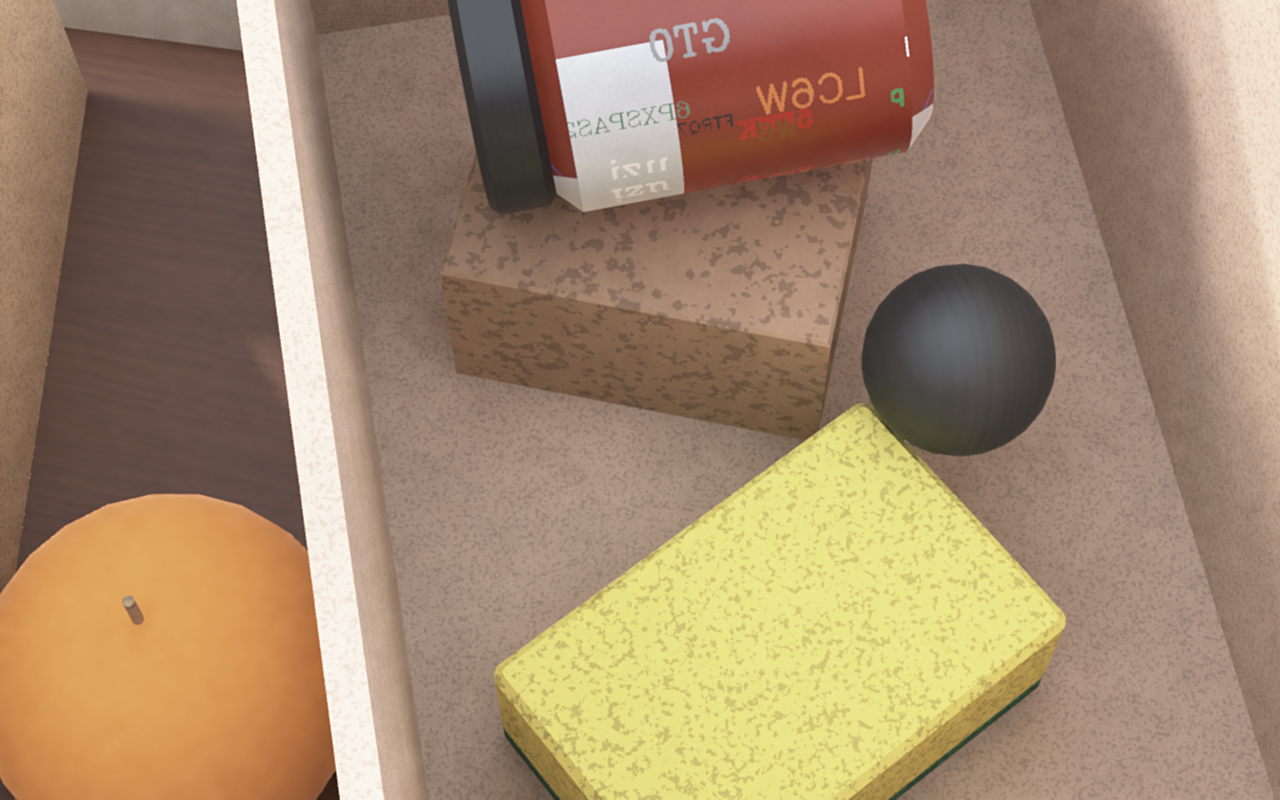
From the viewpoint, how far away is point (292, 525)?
569 millimetres

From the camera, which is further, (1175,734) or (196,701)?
(1175,734)

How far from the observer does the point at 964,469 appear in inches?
22.51

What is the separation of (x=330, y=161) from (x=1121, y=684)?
8.83 inches

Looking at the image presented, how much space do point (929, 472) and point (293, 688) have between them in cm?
14.8

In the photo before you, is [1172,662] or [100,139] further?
[100,139]

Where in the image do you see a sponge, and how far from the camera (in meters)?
(788, 641), 0.510 meters

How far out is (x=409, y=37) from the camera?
62.8 cm

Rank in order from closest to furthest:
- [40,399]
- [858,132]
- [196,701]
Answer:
[196,701], [858,132], [40,399]

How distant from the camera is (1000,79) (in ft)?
2.037

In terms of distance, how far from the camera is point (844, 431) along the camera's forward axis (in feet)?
1.746

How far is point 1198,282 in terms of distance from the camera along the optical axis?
1.736 feet

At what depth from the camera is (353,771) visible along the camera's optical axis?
36.7cm

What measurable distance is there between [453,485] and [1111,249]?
17.3 cm

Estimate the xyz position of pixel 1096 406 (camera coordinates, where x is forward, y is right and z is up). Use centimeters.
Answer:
(57.9, 11.1, -0.2)

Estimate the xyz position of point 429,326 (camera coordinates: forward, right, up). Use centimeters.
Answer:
(59.0, -5.2, 1.8)

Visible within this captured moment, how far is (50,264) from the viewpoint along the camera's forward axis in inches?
23.25

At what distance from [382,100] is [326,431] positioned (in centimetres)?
24.2
